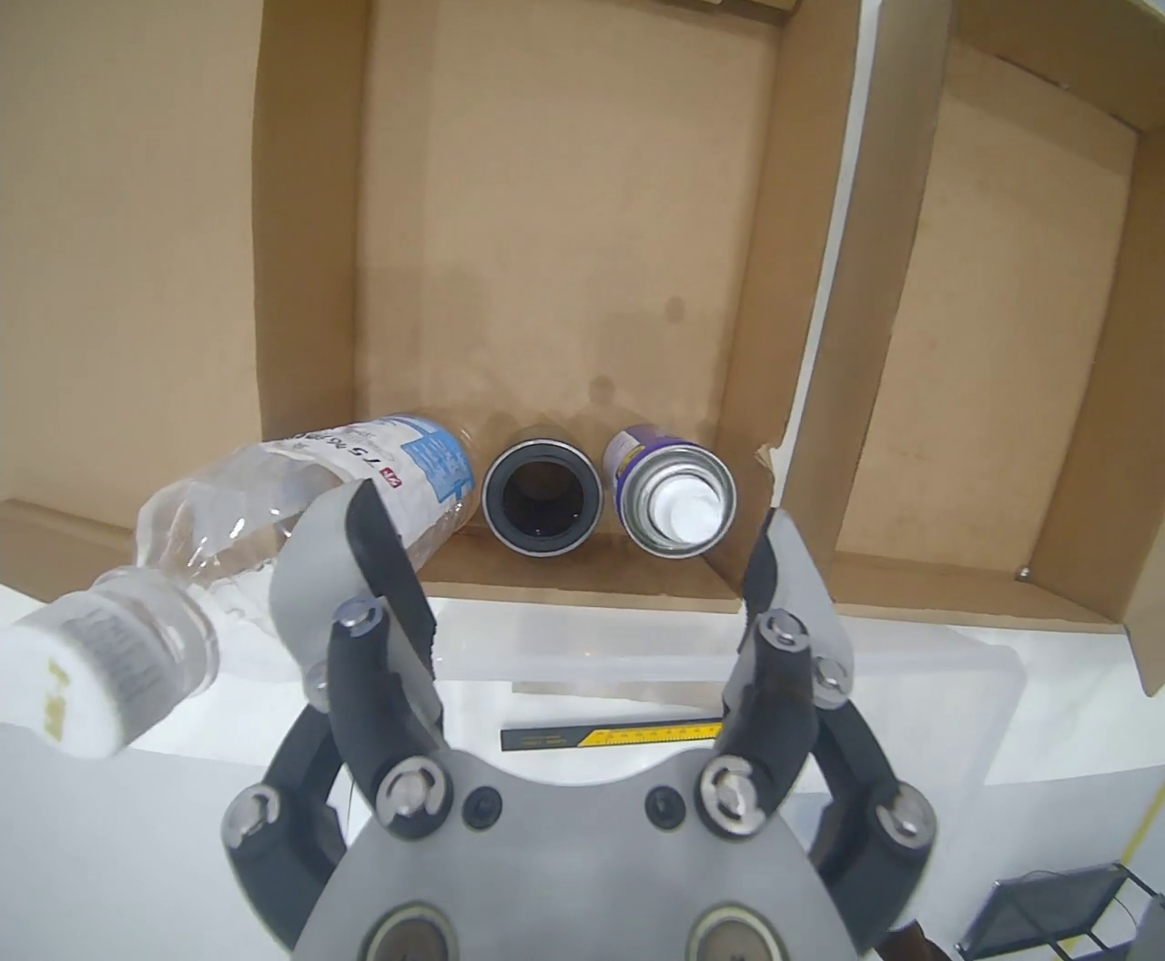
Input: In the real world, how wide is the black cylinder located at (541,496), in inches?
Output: 2.0 inches
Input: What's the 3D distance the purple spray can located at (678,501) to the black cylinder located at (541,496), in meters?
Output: 0.069 meters
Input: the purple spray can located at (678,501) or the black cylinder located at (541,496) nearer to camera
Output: The purple spray can
